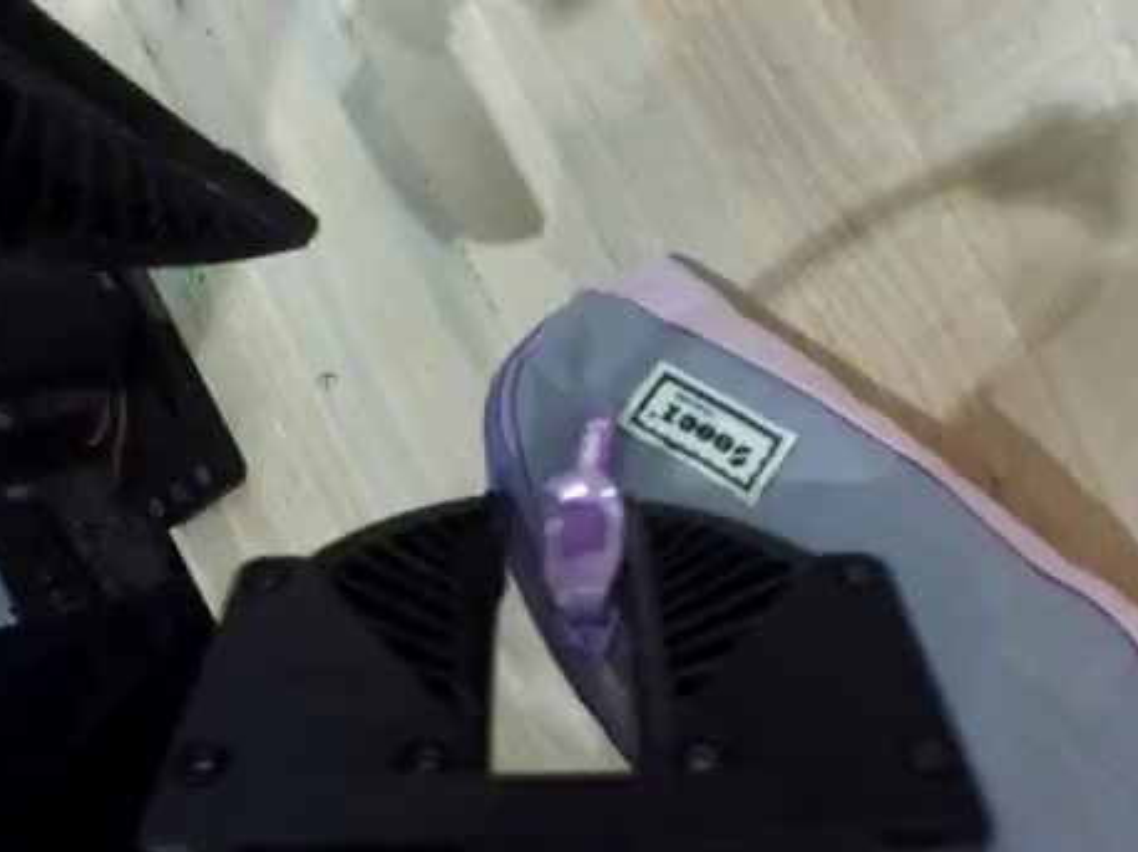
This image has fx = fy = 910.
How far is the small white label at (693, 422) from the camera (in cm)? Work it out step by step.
True size: about 3.9 cm
Opposite edges: (638, 390), (775, 470)
Size in pixels = sqrt((775 - 638)^2 + (470 - 390)^2) = 159 px
Distance = focal length * true size / size in pixels = 910 * 3.9 / 159 = 22.3 cm
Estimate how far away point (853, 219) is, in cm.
24.2
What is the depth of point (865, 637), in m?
0.14
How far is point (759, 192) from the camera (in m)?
0.25
